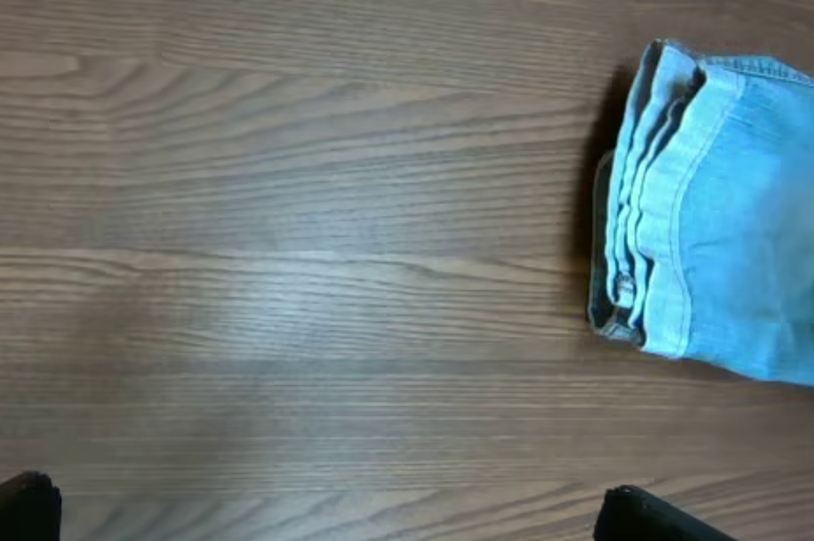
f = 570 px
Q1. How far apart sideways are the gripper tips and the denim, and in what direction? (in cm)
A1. 29.8 cm right

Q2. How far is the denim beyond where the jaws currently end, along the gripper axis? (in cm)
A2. 31.5 cm

